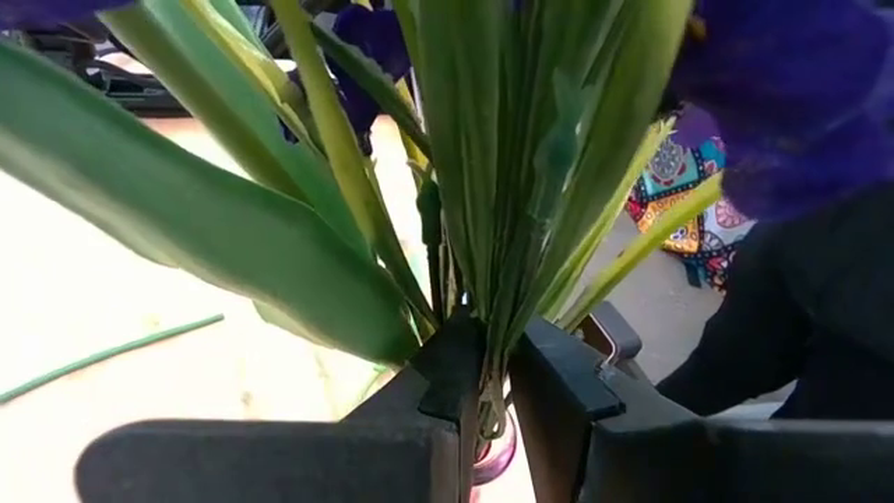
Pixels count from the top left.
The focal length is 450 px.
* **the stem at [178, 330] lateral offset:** 20 centimeters to the left.
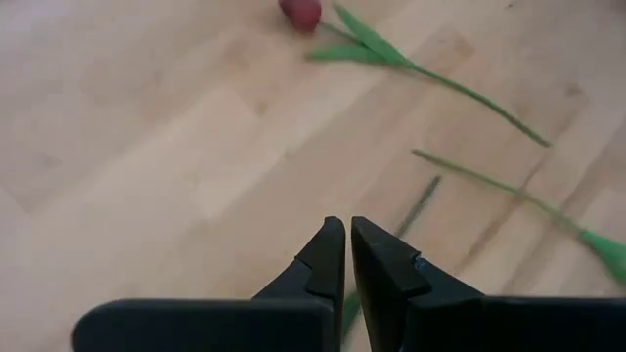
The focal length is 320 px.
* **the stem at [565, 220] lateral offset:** 27 centimeters to the right.
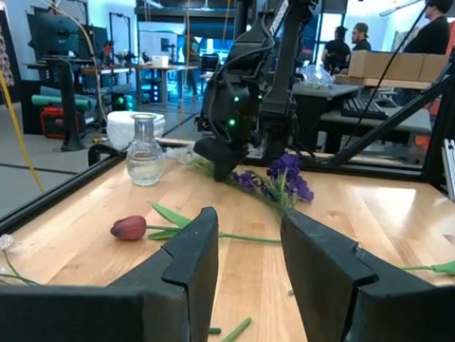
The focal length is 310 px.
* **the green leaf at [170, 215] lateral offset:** 9 centimeters to the left.
